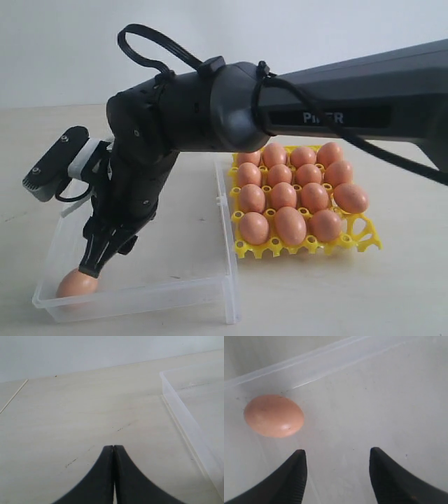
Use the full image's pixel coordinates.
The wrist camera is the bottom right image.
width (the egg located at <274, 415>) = 5.6 centimetres.
